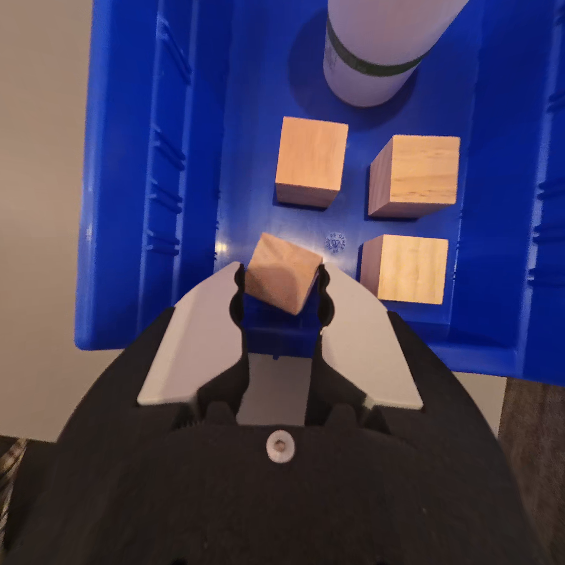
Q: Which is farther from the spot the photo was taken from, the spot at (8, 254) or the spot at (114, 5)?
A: the spot at (8, 254)
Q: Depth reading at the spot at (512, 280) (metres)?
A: around 0.138 metres
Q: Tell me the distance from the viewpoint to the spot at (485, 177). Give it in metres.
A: around 0.160 metres
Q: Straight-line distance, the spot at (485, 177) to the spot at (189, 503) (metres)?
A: around 0.223 metres
